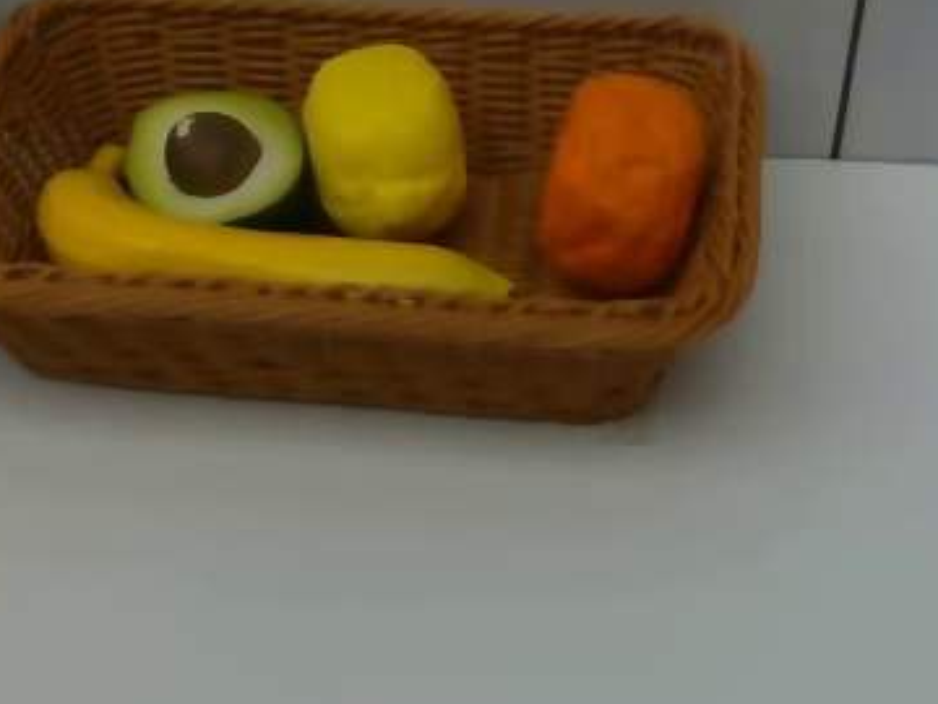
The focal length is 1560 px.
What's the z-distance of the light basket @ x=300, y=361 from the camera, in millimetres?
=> 538 millimetres
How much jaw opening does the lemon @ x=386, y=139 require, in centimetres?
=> 5.7 centimetres
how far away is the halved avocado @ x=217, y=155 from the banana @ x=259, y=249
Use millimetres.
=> 48 millimetres
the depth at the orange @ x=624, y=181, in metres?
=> 0.534 metres
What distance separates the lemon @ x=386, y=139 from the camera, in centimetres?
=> 55.6 centimetres
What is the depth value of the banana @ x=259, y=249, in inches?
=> 21.6 inches
